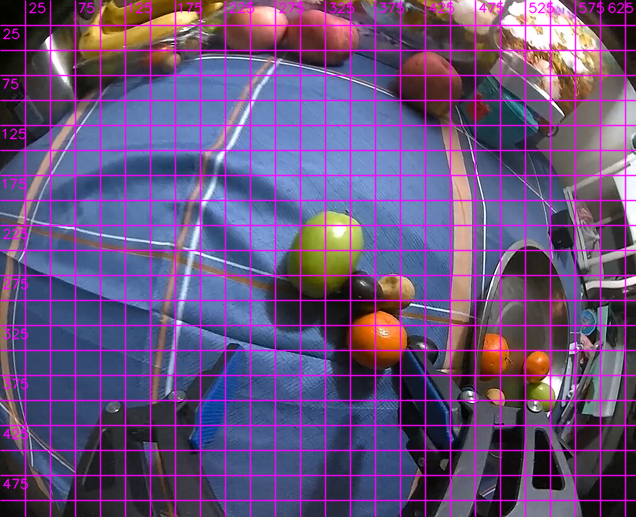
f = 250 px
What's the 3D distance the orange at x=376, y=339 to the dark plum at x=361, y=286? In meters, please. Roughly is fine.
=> 0.03 meters
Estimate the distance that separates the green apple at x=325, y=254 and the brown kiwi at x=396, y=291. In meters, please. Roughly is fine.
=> 0.05 meters
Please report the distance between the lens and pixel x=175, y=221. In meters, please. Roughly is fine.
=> 0.14 meters
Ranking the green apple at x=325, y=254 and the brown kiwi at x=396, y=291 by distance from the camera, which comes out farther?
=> the brown kiwi
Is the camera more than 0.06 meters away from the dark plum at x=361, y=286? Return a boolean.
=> true
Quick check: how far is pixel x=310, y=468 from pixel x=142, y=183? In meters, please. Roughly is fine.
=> 0.24 meters
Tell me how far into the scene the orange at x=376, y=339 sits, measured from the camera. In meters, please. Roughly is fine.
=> 0.13 meters
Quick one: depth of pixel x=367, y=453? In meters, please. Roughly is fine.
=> 0.15 meters
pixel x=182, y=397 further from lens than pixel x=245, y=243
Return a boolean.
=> false
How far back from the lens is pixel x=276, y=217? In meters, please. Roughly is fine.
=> 0.16 meters
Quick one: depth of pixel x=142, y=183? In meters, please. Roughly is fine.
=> 0.13 meters
